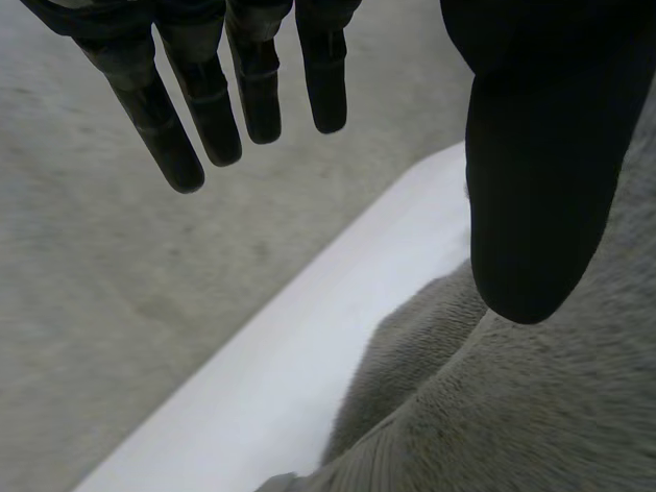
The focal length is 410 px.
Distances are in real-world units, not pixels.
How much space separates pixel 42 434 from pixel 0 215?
0.850ft

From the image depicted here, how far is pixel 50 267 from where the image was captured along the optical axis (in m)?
0.498

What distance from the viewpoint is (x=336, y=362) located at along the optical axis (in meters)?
0.363

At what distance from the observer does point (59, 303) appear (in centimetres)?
49.7

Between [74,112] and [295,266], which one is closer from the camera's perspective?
[74,112]

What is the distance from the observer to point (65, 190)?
20.49 inches

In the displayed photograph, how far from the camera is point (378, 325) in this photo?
37.1 cm

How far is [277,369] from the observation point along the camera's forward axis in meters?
0.424

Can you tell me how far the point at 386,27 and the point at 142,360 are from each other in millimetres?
863

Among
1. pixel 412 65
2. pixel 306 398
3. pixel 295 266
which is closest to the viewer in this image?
pixel 306 398

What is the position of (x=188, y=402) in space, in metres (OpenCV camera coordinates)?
(-0.169, 0.190, 0.493)

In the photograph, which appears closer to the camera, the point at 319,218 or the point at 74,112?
the point at 74,112

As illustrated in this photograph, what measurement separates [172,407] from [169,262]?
0.194m

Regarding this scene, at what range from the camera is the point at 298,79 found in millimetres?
774

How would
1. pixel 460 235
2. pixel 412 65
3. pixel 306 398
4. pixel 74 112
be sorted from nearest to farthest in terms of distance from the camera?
pixel 306 398, pixel 460 235, pixel 74 112, pixel 412 65

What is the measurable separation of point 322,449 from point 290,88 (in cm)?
65.3

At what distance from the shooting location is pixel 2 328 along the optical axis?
462 mm

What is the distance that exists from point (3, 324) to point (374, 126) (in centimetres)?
70.8

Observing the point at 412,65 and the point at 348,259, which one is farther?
the point at 412,65

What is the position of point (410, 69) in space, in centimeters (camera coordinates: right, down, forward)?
(19.6, -42.0, 97.0)

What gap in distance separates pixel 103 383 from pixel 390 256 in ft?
1.282

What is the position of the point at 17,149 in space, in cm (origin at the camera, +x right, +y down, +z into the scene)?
(-38.0, -11.8, 49.9)

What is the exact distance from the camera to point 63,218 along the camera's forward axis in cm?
51.5
